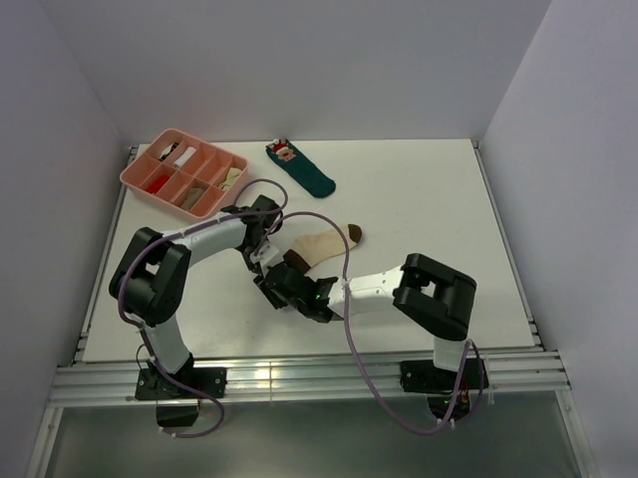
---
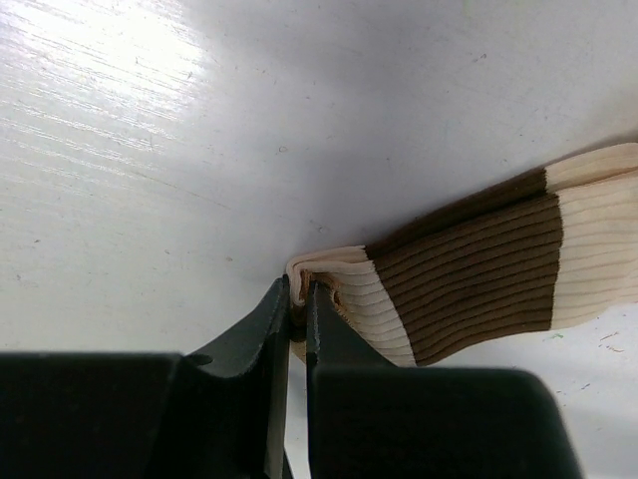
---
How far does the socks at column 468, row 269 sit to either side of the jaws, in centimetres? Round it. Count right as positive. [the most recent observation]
7
